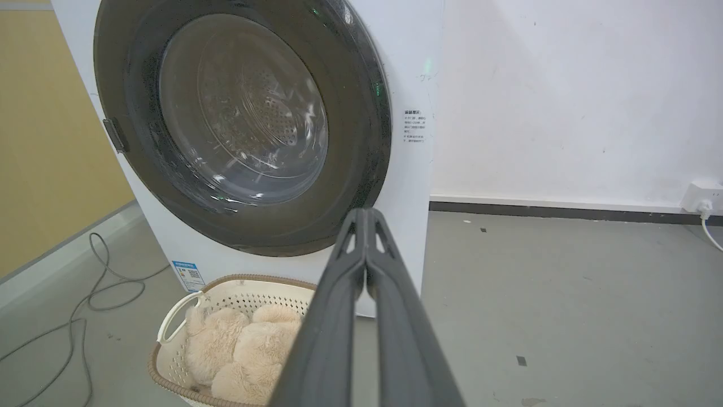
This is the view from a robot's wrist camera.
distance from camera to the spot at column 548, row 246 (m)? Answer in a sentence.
Relative to the camera, the spot at column 548, row 246 sits at a depth of 0.857 m.
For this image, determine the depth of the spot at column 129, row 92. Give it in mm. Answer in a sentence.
Looking through the camera, the spot at column 129, row 92 is about 431 mm away.
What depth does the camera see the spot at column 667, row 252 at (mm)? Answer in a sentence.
In this image, the depth of the spot at column 667, row 252 is roughly 793 mm.
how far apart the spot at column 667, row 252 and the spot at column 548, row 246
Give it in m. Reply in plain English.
Straight-line distance, the spot at column 667, row 252 to the spot at column 548, row 246: 0.351 m.
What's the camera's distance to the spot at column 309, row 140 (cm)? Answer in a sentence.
From the lens, the spot at column 309, row 140 is about 50.0 cm away.
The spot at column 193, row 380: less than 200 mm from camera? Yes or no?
No.
